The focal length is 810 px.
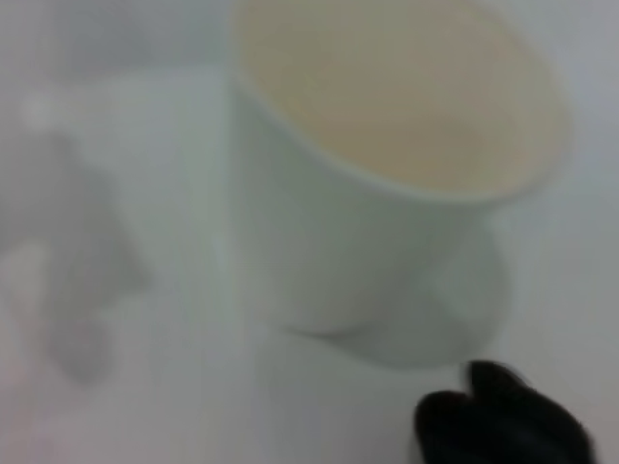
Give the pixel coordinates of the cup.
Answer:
(362, 197)

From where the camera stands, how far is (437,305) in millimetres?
257

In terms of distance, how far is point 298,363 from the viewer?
0.765 ft

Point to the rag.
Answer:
(511, 453)

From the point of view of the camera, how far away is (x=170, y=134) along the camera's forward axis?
26.1 cm

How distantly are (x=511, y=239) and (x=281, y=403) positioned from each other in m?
0.10

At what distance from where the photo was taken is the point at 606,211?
11.76 inches

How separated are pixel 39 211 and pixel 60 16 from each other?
2.96 inches

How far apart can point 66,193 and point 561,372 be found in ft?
0.53

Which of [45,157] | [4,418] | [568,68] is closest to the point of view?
[4,418]

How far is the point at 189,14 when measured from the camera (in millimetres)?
289

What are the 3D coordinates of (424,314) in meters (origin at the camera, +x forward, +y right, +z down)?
(0.253, 0.036, 0.026)

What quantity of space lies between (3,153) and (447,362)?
0.474 ft

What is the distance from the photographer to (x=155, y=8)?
0.29 metres

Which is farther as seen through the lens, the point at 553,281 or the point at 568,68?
the point at 568,68

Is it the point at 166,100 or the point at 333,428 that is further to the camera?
the point at 166,100

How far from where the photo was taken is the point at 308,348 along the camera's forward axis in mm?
237

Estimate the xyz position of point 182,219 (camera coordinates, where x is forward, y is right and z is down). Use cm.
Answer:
(24.6, -3.8, -0.4)

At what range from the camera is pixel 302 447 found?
0.726 feet
